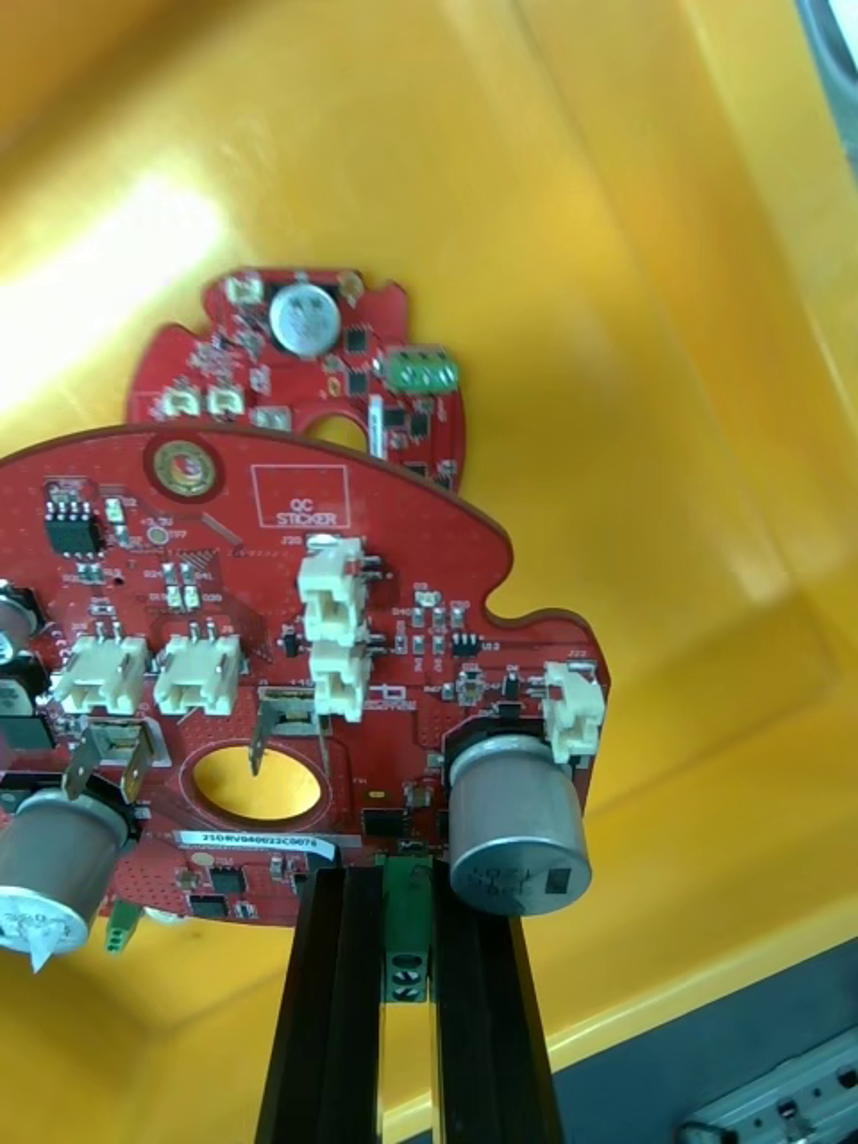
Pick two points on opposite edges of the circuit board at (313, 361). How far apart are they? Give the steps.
Real span ~ 7.6 cm
Opposite edges: (160, 330), (457, 391)
Span in pixels = sqrt((457 - 160)**2 + (391 - 330)**2) = 303 px
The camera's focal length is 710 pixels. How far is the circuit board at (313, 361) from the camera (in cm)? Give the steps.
Distance = focal length * real span / span in pixels = 710 * 7.6 / 303 = 17.8 cm
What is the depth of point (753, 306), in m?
0.15
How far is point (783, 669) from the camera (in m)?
0.23
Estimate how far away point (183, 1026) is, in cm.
28.4
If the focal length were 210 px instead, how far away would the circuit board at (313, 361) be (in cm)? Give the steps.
Distance = focal length * real span / span in pixels = 210 * 7.6 / 303 = 5.3 cm
